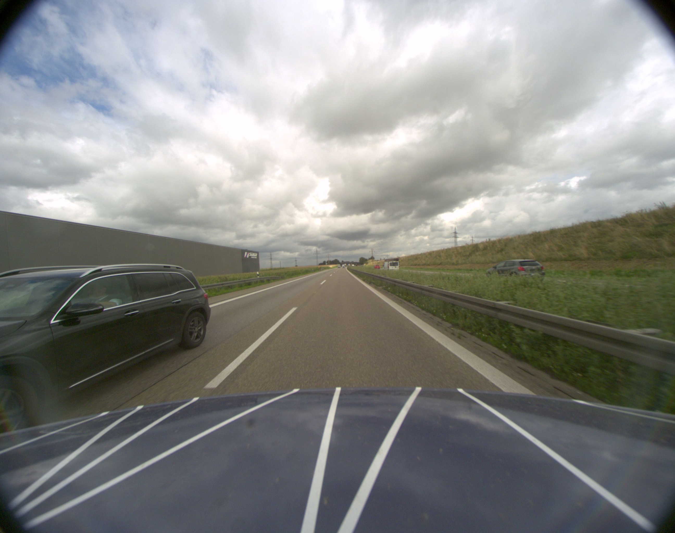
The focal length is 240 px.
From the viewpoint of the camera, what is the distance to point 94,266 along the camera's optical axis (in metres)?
54.4

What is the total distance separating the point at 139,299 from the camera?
144 inches

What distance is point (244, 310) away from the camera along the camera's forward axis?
9.59m

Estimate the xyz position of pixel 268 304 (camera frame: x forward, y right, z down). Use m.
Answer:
(10.98, -3.26, 1.63)

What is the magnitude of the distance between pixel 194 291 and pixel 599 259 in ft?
99.9

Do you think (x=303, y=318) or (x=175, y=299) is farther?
(x=303, y=318)

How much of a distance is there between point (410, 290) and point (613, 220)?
96.5 feet

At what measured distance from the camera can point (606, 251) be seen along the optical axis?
21062mm

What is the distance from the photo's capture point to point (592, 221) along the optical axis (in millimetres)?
27908

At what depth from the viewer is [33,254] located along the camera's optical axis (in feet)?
143

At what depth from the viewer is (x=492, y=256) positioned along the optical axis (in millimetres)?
37015

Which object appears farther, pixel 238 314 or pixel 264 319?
pixel 238 314

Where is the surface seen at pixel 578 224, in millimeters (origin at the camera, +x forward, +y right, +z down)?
(28459, 28731, -5385)

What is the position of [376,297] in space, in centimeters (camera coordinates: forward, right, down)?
(1210, 191, 144)

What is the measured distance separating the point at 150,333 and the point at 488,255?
44.7m

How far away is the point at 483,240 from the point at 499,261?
632 inches

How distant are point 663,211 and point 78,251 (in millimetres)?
89567

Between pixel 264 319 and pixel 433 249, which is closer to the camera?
pixel 264 319

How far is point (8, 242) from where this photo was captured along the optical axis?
40335 millimetres

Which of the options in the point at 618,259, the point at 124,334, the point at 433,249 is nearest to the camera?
the point at 124,334

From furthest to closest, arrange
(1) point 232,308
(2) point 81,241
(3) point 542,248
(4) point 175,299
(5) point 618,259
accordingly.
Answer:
(2) point 81,241 → (3) point 542,248 → (5) point 618,259 → (1) point 232,308 → (4) point 175,299

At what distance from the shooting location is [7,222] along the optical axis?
40415 mm

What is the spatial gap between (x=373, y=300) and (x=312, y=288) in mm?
7555
